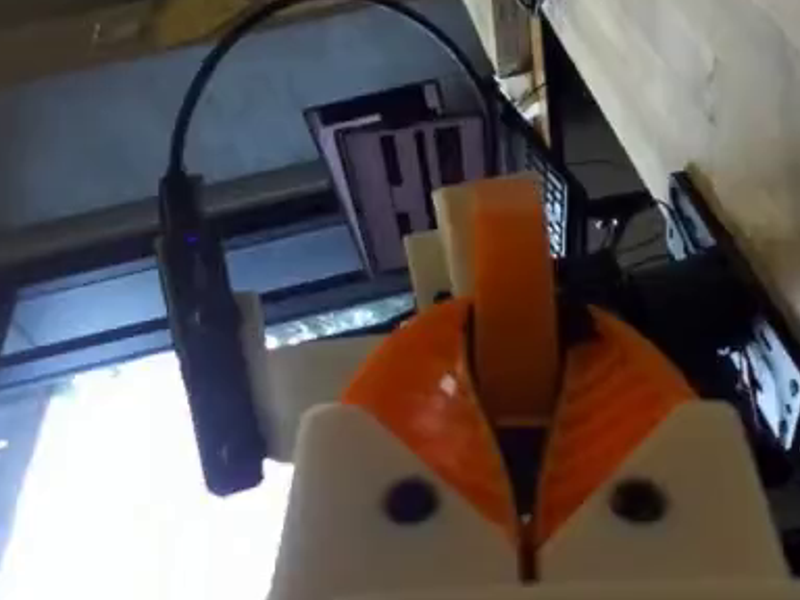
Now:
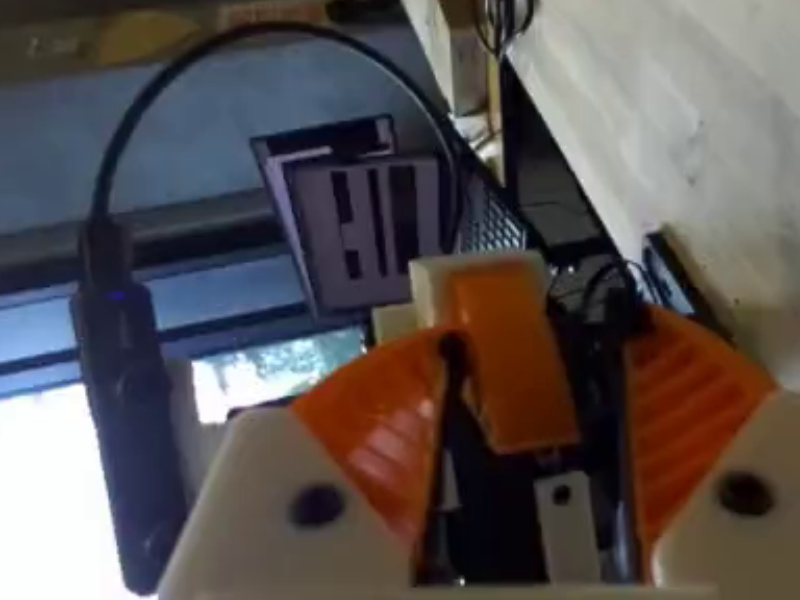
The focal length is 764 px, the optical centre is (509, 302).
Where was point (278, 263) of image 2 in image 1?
[335, 232]
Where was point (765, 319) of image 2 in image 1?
[778, 244]
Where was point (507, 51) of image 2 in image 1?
[542, 5]
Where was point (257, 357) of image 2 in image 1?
[319, 325]
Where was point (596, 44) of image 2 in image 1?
out of view
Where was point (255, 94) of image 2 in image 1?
[306, 68]
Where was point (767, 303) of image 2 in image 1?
[779, 227]
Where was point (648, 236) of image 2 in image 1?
[674, 174]
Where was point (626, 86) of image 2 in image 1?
[648, 31]
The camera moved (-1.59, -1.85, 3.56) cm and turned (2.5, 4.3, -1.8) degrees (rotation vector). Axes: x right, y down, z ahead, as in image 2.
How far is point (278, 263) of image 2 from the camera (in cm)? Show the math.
Same point in image 1: (335, 232)
Lens distortion: small
Corrected for the turn = (335, 232) rotated by (-2.5, -4.3, 1.8) degrees = (276, 258)
Shift in y = 258 - 263 = -5 px, too small to triangulate
Depth ≈ 342.3 cm
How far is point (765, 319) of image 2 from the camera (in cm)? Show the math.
Same point in image 1: (778, 244)
Lens distortion: small
Corrected for the turn = (778, 244) rotated by (-2.5, -4.3, 1.8) degrees = (716, 286)
Shift in x = 716 - 765 = -49 px
Pixels from centre = 716 - 509 = 207 px
Depth = (focal length × move right - pixels from centre × move ahead) / shift = (764 × (-1.59) - 207 × 3.56) / (-49) = (-1214.76 - 736.92) / (-49) = -1951.68 / (-49) = 39.8 cm
